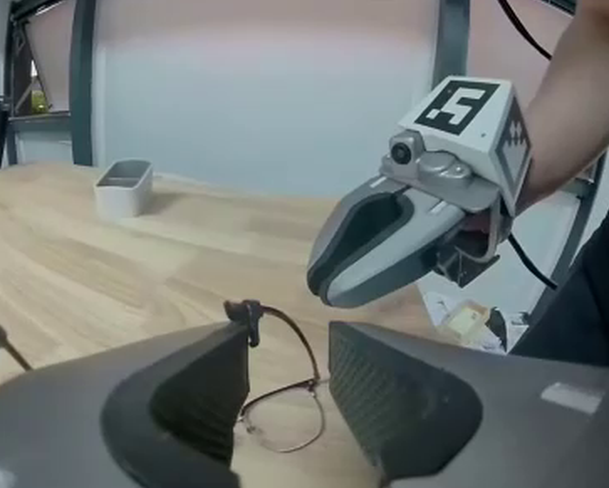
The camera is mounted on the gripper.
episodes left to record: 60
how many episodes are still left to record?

60 episodes

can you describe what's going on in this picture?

two grippers are working over a light wooden table, one in the foreground and another held by a person's arm on the right. a pair of glasses is near the foreground jaws, and a small pale container sits further back on the table. behind the table there are pale panels with dark frames.

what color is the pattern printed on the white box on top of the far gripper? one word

black

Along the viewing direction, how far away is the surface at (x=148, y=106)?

98.4 cm.

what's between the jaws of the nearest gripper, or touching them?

a pair of glasses

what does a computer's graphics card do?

it handles the work of drawing images and video for the screen.

